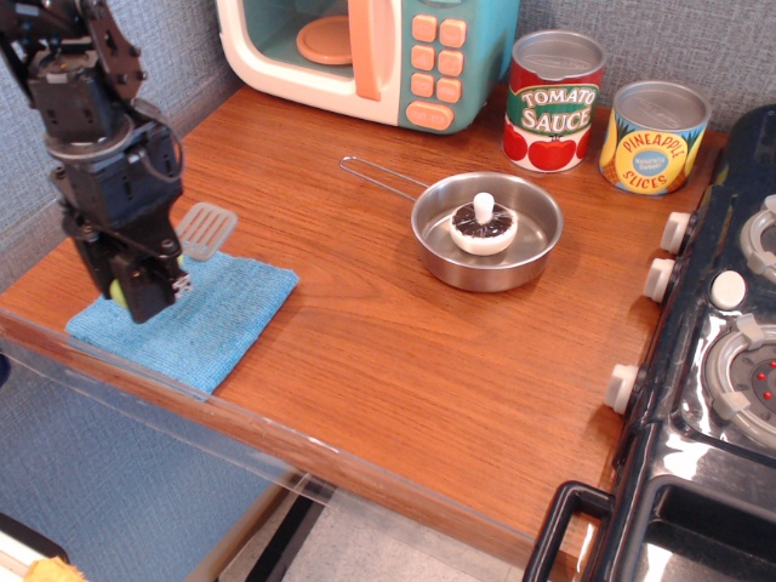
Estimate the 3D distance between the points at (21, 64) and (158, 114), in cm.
6.3
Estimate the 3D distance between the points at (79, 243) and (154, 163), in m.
0.069
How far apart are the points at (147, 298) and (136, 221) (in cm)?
5.0
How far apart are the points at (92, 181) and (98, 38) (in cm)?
7.0
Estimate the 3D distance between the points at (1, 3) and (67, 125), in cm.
8.1
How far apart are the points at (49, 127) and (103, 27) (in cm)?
5.5
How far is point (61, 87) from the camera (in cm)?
31.8
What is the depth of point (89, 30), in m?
0.300
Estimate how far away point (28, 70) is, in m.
0.316
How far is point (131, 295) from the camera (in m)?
0.386
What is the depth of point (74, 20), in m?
0.292
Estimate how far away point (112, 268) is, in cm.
41.4
